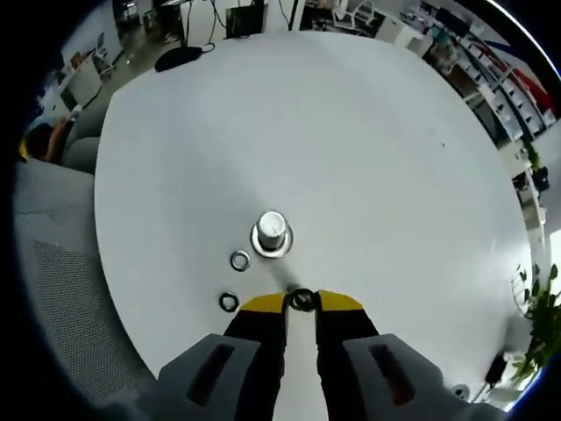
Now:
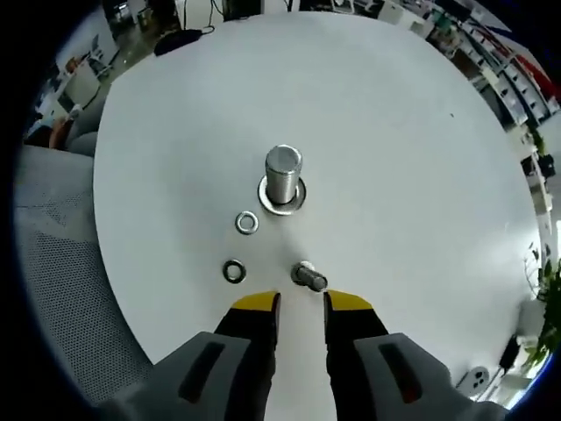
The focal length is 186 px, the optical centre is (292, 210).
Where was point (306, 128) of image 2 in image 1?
[298, 169]
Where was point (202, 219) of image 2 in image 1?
[200, 254]
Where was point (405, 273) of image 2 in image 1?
[383, 305]
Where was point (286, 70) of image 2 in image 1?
[282, 101]
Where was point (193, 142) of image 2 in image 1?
[190, 177]
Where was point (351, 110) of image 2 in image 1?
[344, 147]
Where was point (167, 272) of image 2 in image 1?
[169, 298]
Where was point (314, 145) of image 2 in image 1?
[304, 187]
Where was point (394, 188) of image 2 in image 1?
[379, 227]
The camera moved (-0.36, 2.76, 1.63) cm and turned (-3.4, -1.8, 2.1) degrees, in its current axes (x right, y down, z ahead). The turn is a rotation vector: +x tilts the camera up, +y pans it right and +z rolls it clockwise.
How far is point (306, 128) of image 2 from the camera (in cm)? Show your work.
Match in image 1: (298, 169)
Lens distortion: too large to triangulate
Estimated depth ≈ 17.7 cm
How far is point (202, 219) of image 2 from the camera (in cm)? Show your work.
Match in image 1: (200, 254)
Lens distortion: too large to triangulate
Estimated depth ≈ 14.5 cm
